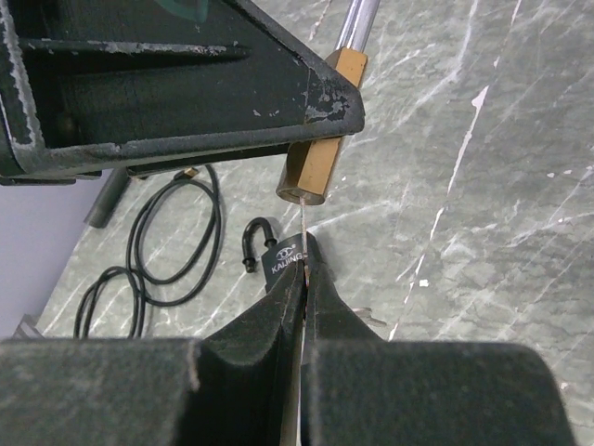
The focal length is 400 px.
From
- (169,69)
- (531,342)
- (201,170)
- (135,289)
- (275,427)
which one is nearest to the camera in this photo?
(275,427)

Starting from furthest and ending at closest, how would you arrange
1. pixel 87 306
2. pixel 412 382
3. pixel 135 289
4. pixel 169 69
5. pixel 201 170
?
pixel 87 306
pixel 201 170
pixel 135 289
pixel 169 69
pixel 412 382

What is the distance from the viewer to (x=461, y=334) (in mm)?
280

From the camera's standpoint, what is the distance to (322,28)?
472 millimetres

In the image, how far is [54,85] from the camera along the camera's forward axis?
9.0 cm

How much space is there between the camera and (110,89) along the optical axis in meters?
0.10

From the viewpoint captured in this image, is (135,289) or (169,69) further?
(135,289)

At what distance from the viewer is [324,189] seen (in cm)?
12.1

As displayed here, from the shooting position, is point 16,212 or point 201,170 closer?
point 201,170

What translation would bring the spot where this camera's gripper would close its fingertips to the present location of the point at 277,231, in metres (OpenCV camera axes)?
(-0.024, -0.009, 0.258)

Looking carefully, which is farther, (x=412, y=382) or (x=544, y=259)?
(x=544, y=259)

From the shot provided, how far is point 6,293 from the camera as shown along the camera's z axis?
597mm

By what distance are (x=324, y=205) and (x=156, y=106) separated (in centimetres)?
29.2

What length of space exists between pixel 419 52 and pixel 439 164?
0.13 m

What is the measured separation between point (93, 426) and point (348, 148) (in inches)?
14.90

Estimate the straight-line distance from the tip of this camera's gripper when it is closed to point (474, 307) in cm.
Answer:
18.6

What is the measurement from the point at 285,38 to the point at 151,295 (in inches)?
17.07

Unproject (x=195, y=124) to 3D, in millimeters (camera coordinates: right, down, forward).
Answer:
(-25, -25, 102)

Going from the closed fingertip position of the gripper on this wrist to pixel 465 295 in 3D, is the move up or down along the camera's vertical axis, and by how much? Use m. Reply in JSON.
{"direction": "down", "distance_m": 0.035}

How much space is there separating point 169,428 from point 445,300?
0.964 ft

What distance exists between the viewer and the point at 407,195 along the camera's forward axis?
0.34 meters

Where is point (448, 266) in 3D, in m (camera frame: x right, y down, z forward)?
(0.116, 0.033, 0.301)

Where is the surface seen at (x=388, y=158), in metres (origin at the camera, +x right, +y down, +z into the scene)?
(0.084, -0.059, 0.363)

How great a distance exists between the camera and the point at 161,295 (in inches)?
18.60

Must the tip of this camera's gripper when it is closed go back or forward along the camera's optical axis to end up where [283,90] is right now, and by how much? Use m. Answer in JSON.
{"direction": "back", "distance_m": 0.043}

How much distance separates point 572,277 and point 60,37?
29.4 centimetres

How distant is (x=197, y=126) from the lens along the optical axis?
0.10 meters
